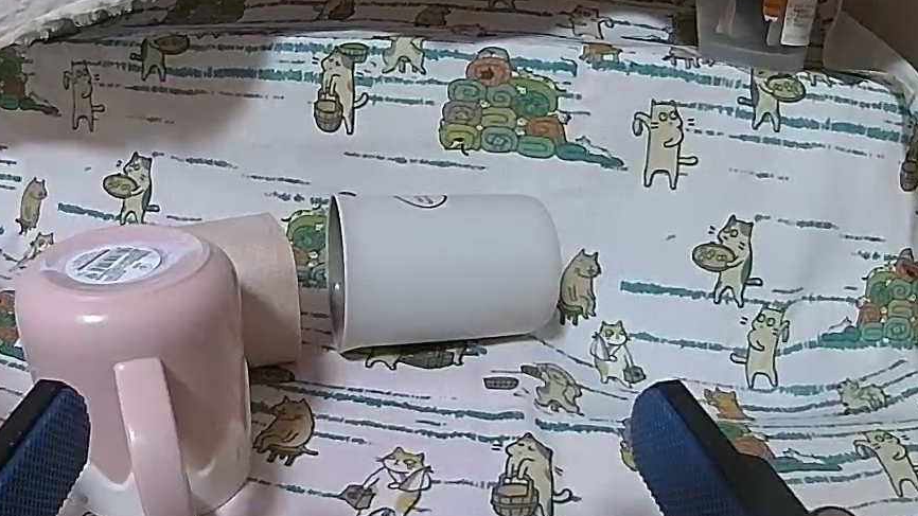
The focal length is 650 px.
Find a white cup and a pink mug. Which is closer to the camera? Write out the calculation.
White cup: at (436, 267), depth ≈ 30.0 cm
Pink mug: at (129, 315), depth ≈ 18.9 cm
Depths: 18.9 < 30.0
Answer: pink mug
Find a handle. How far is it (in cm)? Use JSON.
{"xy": [141, 381], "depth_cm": 18.0}
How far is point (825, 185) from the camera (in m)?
0.322
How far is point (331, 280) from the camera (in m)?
0.364
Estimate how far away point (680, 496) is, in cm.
8.1
